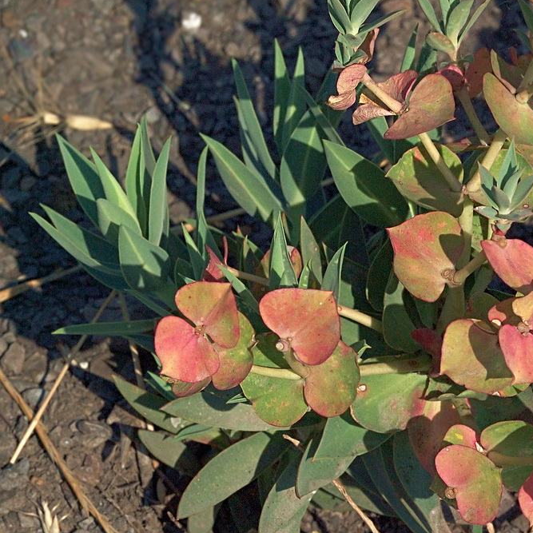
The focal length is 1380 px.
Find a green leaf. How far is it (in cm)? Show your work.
Pixel: (252, 130)
Opposite edges: (233, 61), (266, 182)
Span in the image = √((266 - 233)² + (182 - 61)²) = 125 px
Actual span ≈ 5.3 cm
Distance = focal length × actual span / span in the image = 1380 × 5.3 / 125 = 58.5 cm
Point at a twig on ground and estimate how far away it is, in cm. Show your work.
Pixel: (57, 383)
Opposite edges: (9, 463), (110, 292)
Span in the image = √((110 - 9)² + (463 - 292)²) = 199 px
Actual span ≈ 8.6 cm
Distance = focal length × actual span / span in the image = 1380 × 8.6 / 199 = 59.6 cm
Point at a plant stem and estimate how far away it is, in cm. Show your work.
Pixel: (363, 368)
Opposite edges: (253, 373), (431, 364)
Span in the image = √((431 - 253)² + (373 - 364)²) = 178 px
Actual span ≈ 6.4 cm
Distance = focal length × actual span / span in the image = 1380 × 6.4 / 178 = 49.6 cm
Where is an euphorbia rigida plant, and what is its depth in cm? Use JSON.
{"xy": [421, 272], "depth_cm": 47.5}
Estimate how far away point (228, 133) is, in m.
0.71
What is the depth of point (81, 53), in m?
0.75
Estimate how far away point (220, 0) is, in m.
0.77
